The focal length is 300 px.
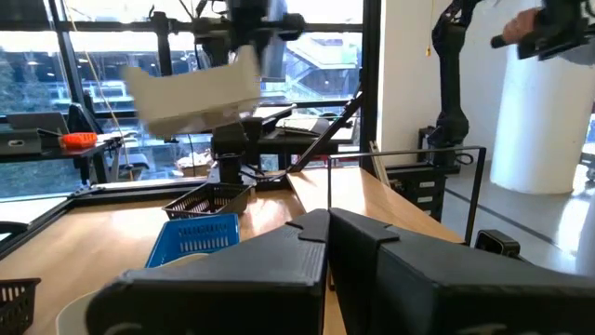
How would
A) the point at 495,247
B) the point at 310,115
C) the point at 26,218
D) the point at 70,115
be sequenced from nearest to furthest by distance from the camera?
1. the point at 495,247
2. the point at 26,218
3. the point at 310,115
4. the point at 70,115

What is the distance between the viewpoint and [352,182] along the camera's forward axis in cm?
75.2

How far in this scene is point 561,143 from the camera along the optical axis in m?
2.571

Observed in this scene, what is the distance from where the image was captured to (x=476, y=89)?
3158 mm

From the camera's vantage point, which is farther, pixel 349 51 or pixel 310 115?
pixel 349 51

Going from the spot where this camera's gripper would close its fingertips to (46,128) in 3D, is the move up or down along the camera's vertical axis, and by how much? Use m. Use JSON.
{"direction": "up", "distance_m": 0.340}

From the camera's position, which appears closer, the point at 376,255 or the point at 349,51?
the point at 376,255

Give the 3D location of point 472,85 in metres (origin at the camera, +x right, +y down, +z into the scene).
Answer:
(1.822, -0.906, 3.157)

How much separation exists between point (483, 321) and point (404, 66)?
3.678 m

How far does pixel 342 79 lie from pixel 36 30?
2.832m

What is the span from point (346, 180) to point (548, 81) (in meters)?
2.743

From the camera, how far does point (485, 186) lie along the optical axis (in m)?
3.187

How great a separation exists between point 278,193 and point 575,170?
3.099m

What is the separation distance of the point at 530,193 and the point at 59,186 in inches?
182.44

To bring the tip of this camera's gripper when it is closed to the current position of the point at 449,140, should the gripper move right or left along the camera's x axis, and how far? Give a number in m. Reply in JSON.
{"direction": "right", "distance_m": 0.417}

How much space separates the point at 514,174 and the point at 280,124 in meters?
2.602

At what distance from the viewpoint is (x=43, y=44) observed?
106.97 inches

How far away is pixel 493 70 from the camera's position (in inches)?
121.19

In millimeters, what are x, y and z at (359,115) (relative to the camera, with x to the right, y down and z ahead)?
(162, -152, 829)

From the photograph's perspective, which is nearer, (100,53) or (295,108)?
(295,108)

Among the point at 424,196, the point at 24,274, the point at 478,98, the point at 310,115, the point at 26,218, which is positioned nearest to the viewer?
the point at 24,274

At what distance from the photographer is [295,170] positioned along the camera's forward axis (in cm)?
87.0

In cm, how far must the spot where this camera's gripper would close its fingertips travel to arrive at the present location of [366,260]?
4.2

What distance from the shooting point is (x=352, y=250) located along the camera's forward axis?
0.077 meters

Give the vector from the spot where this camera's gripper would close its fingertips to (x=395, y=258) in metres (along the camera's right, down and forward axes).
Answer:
(0.007, -0.003, -0.055)

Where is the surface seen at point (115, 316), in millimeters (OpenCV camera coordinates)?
(-22, 17, 35)

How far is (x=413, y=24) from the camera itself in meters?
3.223
